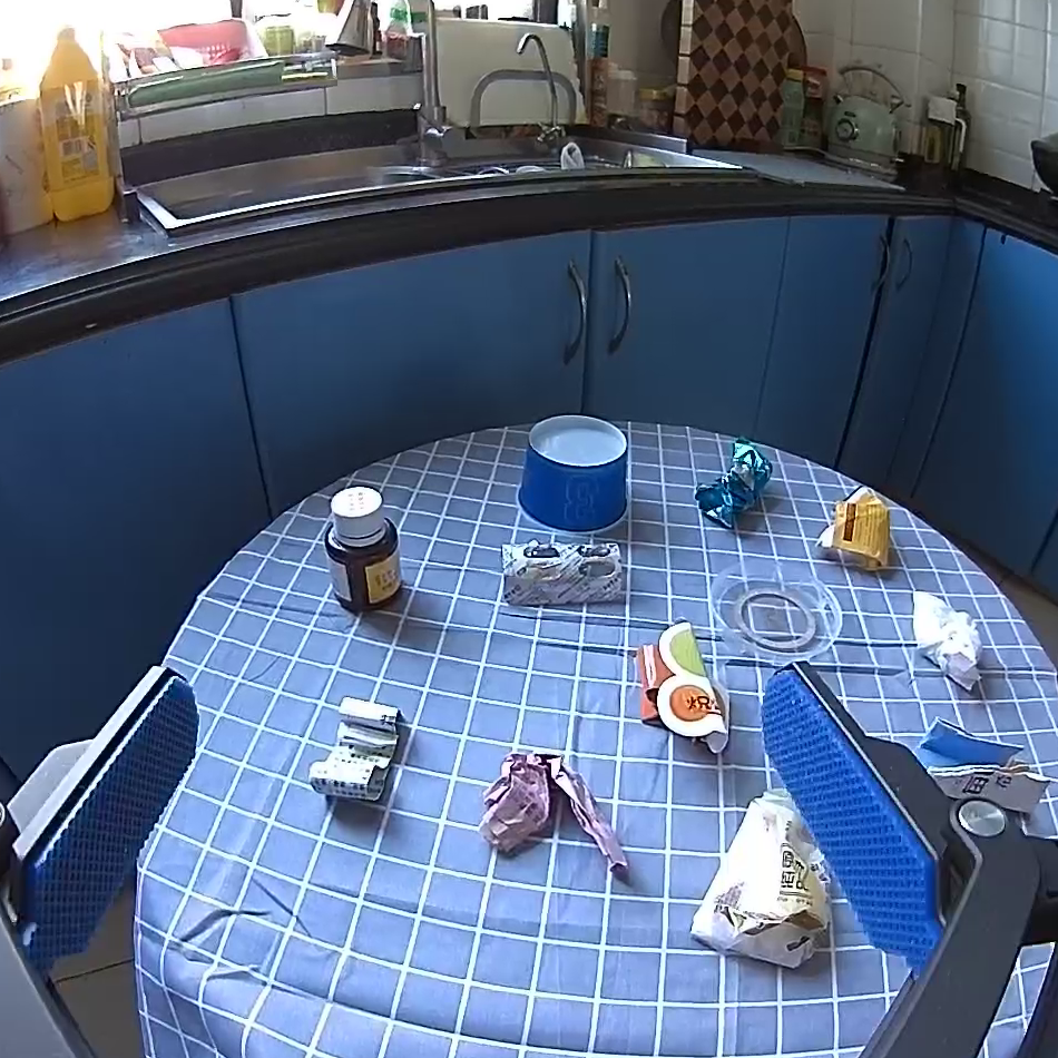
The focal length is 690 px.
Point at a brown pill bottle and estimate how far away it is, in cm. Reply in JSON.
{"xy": [359, 539], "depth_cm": 39.4}
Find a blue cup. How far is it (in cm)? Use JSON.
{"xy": [576, 463], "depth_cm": 46.4}
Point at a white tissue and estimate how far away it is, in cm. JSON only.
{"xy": [947, 639], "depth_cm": 35.0}
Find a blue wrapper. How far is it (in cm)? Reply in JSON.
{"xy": [736, 489], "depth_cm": 48.6}
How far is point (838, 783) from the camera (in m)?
0.082
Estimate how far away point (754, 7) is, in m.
1.064
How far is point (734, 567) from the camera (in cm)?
45.1
